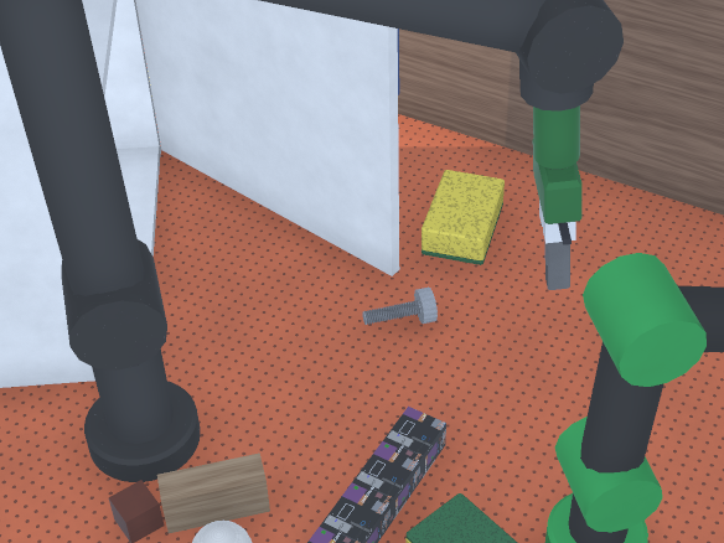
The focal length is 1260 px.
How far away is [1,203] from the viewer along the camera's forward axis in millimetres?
1165

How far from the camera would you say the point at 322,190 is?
143.3 cm

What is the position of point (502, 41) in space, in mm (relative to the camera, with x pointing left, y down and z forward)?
(-116, -189, 1032)

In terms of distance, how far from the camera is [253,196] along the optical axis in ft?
5.042

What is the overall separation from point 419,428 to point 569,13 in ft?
1.441

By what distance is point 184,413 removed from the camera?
49.50 inches

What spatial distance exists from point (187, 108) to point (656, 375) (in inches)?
30.39

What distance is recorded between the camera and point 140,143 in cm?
160.1

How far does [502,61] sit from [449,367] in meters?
0.412

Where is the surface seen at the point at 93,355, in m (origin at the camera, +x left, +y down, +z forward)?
(0.237, 0.074, 1.116)

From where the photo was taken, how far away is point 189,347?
1370 millimetres

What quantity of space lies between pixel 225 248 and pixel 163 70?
229 mm

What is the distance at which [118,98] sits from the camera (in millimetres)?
1552

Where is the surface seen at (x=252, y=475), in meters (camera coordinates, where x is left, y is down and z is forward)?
(0.103, 0.191, 1.182)

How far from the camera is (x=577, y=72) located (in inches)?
41.53

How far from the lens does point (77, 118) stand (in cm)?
96.6
